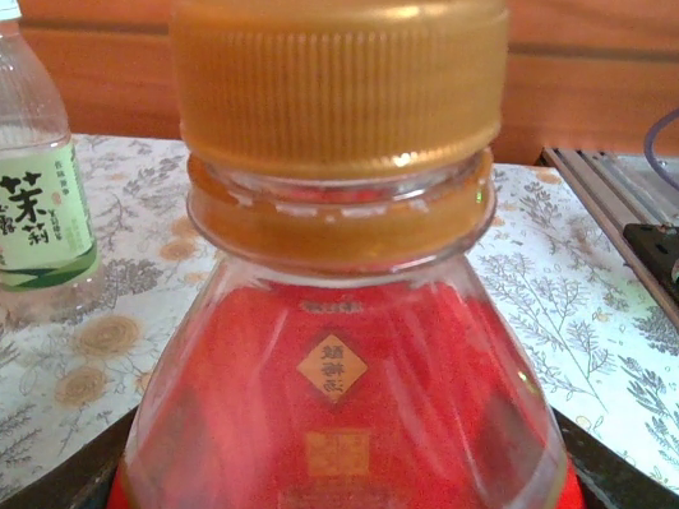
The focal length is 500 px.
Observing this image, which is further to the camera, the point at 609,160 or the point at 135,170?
the point at 609,160

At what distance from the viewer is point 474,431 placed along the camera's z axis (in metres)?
0.062

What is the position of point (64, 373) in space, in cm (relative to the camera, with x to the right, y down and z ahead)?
(-16.2, 7.0, 29.1)

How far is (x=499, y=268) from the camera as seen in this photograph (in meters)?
0.409

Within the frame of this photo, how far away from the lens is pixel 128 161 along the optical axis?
1.820ft

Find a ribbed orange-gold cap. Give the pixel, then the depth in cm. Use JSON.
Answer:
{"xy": [340, 69], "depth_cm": 4.6}

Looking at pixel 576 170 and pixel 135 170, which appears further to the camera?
pixel 576 170

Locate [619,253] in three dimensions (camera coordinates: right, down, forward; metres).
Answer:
(0.246, -0.001, 0.438)

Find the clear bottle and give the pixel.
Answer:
(19, 185)

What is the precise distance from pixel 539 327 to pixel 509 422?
0.308 meters

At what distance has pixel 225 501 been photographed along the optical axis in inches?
2.30

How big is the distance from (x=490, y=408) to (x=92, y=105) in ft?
2.362

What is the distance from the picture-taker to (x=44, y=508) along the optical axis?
5.4 cm

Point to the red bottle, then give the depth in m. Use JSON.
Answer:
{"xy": [345, 438], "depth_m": 0.059}

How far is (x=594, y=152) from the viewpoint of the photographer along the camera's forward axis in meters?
0.641

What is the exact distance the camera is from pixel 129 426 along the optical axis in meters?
0.072

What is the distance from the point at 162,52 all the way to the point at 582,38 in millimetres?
508

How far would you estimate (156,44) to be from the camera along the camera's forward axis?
1.981 ft

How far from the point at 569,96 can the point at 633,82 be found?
7.5cm
